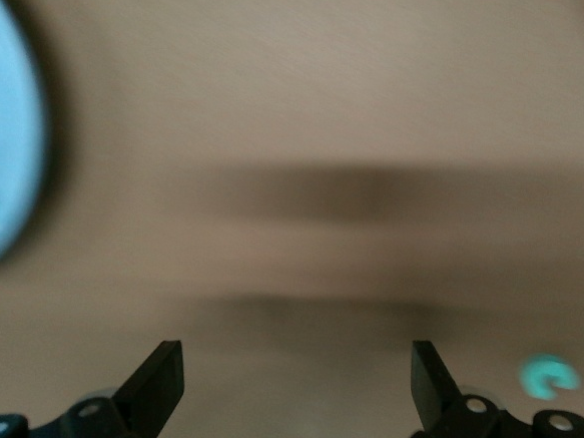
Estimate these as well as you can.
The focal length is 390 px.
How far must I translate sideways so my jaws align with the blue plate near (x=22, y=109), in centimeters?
left by 12.9 centimeters
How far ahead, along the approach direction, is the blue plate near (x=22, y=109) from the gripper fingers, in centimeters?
2.3 centimeters
